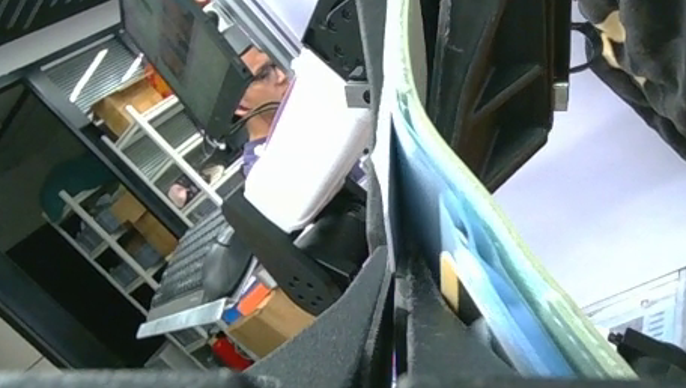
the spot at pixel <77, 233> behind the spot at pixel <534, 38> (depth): 4.73 m
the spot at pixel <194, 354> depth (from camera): 5.17 m
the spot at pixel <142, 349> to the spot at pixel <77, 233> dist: 0.95 m
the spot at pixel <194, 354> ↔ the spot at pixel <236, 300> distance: 4.79 m
